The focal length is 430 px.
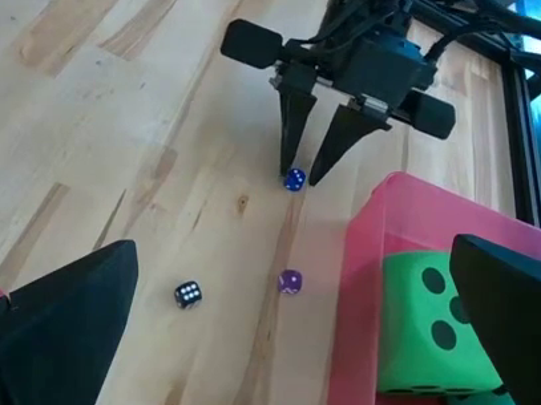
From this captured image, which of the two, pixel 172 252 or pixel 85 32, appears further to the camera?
pixel 85 32

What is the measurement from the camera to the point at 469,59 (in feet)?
1.867

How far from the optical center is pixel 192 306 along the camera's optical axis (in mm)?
289

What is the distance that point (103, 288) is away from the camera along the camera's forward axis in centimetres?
8.8

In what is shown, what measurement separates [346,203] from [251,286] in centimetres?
11.8

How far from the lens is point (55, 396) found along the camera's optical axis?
0.240 feet

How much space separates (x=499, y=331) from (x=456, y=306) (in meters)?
0.188

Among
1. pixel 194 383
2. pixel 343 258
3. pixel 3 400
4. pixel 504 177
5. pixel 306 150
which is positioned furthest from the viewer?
pixel 504 177

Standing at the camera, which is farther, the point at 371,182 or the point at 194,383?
the point at 371,182

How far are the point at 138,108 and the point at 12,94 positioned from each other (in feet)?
0.294

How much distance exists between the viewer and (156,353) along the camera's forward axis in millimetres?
267

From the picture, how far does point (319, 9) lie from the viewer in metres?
0.498

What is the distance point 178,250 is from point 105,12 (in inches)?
9.13

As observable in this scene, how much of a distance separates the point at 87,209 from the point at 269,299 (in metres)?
0.140

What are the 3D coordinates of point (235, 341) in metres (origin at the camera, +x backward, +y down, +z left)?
(-0.289, 0.092, 0.023)

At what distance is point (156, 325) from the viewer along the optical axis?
27.5 centimetres

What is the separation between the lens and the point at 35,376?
68 mm

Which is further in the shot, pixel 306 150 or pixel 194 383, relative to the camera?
pixel 306 150

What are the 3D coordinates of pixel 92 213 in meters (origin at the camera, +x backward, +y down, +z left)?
(-0.292, 0.007, 0.121)

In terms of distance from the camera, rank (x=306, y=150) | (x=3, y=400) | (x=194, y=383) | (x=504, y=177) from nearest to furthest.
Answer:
(x=3, y=400)
(x=194, y=383)
(x=306, y=150)
(x=504, y=177)

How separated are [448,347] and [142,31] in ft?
1.140

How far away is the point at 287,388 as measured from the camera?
0.941 ft

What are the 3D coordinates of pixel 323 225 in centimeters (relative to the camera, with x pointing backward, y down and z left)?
(-35.8, 1.8, -4.3)
